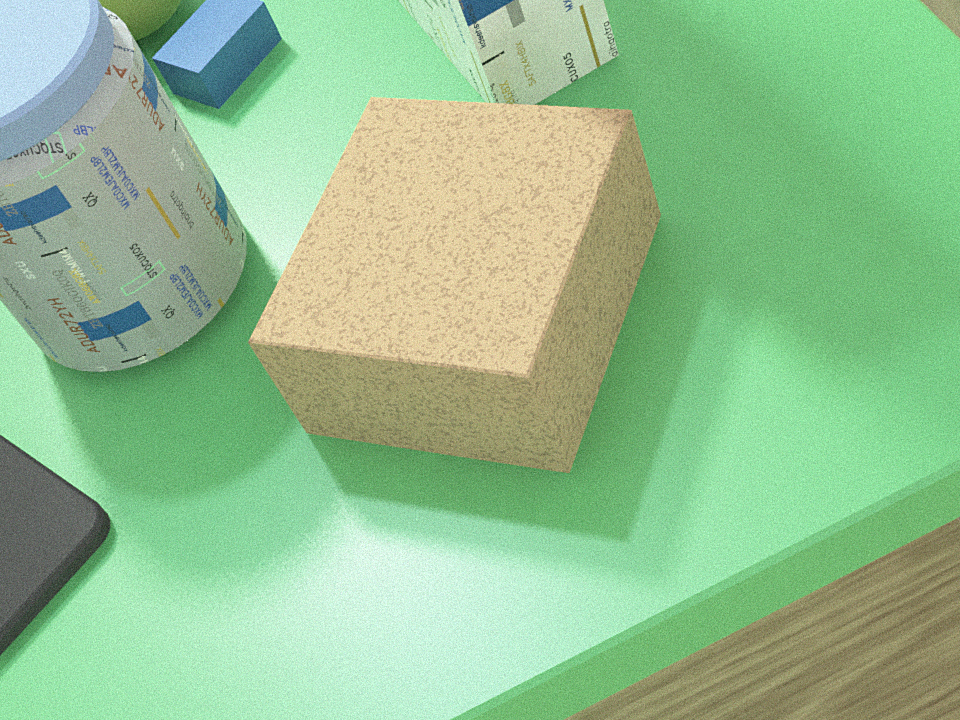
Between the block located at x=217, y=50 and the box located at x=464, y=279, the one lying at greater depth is the block.
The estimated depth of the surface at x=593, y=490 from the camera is 49 cm.
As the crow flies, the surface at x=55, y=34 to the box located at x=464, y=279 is 15 cm.
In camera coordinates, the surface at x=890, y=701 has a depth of 127 cm.
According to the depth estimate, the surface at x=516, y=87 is 59 cm from the camera.
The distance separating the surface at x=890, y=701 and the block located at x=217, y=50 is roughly 87 cm.
